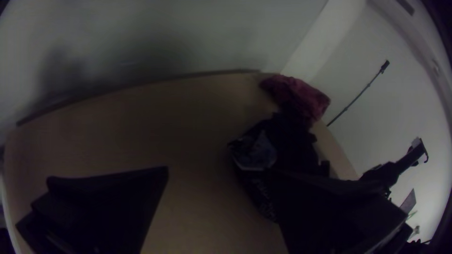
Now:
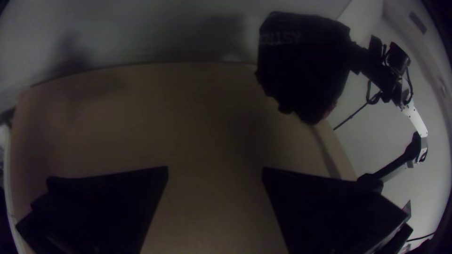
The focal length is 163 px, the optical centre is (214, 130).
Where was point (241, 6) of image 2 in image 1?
[218, 11]
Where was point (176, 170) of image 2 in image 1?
[163, 208]
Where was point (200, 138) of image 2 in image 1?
[184, 170]
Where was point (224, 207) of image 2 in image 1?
[217, 238]
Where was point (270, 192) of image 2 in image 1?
on the gripper
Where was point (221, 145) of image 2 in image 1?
[208, 174]
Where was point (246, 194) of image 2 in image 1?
[238, 221]
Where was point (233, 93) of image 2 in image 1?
[217, 111]
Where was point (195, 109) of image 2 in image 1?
[176, 137]
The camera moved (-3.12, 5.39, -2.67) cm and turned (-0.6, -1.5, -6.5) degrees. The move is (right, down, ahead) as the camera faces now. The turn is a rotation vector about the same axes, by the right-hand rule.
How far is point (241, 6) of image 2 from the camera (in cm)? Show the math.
Match in image 1: (218, 11)
Lens distortion: too large to triangulate
Depth ≈ 47.4 cm
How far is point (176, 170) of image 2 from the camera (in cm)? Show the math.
Match in image 1: (163, 208)
Lens distortion: too large to triangulate
Depth ≈ 29.7 cm
